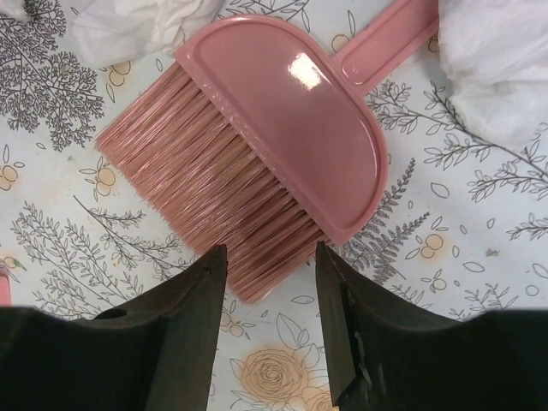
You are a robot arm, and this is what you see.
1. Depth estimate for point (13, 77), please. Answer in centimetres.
Around 17.6 centimetres
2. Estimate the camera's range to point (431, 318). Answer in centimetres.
Around 7.3 centimetres
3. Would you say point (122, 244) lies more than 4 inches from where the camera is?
Yes
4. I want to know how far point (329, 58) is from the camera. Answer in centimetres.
Around 15.1 centimetres
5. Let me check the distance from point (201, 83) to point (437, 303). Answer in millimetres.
Around 165 millimetres
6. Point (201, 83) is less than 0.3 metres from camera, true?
Yes
